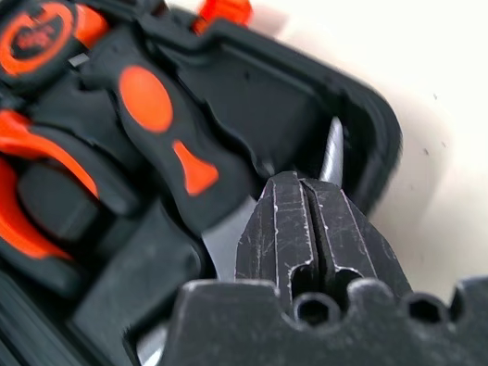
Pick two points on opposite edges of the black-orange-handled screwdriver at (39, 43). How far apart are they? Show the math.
True span ≈ 4.7 cm
Endpoints: (5, 83), (74, 4)
Span in the image = √((74 − 5)² + (83 − 4)²) = 105 px
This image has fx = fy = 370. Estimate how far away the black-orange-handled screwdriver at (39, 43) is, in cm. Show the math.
Depth = focal length × true span ÷ span in the image = 370 × 4.7 ÷ 105 = 16.6 cm
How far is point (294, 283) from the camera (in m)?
0.062
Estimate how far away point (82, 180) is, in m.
0.124
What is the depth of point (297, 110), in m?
0.130
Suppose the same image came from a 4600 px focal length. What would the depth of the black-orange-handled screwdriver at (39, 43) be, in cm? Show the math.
Depth = focal length × true span ÷ span in the image = 4600 × 4.7 ÷ 105 = 205.9 cm
